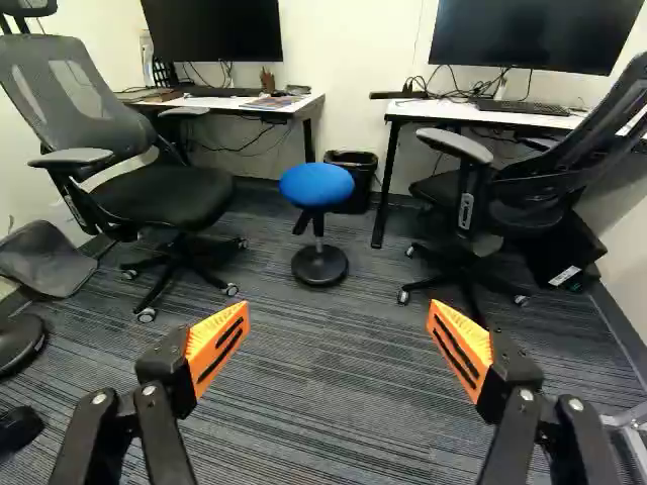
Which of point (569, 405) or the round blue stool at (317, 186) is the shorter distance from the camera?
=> That would be point (569, 405).
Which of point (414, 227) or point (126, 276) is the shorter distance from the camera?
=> That would be point (126, 276).
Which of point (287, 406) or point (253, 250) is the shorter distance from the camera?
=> That would be point (287, 406).
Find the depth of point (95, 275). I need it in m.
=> It's 1.37m away.
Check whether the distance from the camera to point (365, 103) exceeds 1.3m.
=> Yes.
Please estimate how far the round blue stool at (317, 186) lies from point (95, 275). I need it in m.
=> I get 1.42m.
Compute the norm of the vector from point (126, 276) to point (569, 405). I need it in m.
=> Somewhere around 1.75m.
